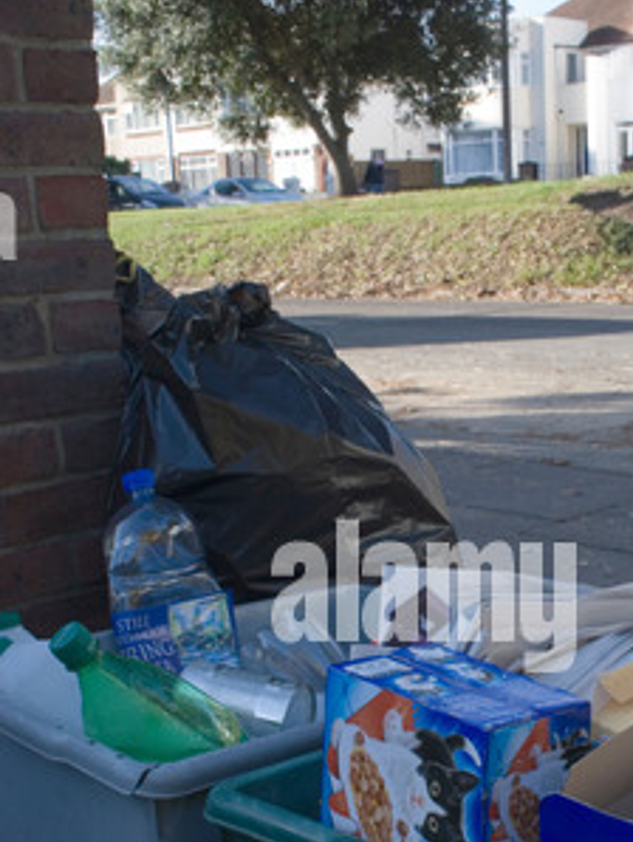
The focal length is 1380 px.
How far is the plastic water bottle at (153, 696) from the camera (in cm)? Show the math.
Opposite edges: (49, 642), (239, 742)
Real span ≈ 35.4 cm
Apparent span = √((239 - 49)² + (742 - 642)²) = 215 px
Distance = focal length · real span / apparent span = 1380 · 35.4 / 215 = 227.2 cm
